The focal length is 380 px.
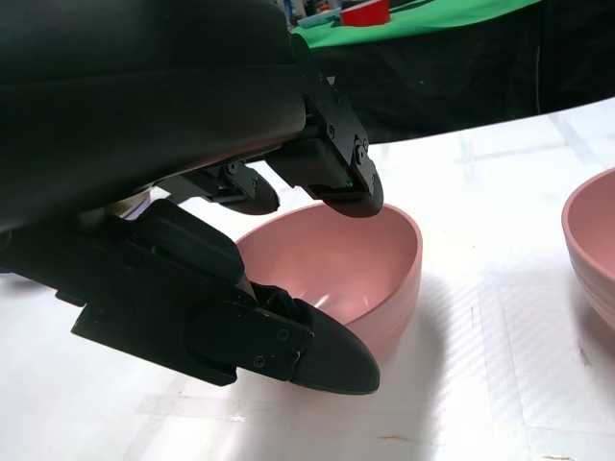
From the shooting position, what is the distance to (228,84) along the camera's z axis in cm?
7.2

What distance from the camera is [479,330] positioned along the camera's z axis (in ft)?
0.650

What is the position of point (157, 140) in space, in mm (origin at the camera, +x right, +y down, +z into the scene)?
(-26, -15, 64)

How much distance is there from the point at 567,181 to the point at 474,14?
1.624 feet

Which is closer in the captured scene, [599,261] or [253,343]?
[253,343]

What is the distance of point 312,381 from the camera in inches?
3.95

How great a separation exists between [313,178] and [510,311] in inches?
5.64

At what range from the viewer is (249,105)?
7.6cm

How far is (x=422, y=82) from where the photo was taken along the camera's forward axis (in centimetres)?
73.8

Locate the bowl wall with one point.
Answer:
(384, 279)

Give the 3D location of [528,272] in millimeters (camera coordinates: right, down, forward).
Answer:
(127, 25, 223)

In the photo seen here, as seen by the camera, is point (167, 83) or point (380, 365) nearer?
point (167, 83)

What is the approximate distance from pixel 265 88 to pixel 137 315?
0.055 metres

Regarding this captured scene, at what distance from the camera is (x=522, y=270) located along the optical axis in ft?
0.742

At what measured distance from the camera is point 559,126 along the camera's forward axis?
37.9 cm

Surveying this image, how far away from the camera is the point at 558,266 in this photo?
0.220 meters

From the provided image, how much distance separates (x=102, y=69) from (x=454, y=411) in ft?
0.578

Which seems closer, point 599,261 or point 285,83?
point 285,83
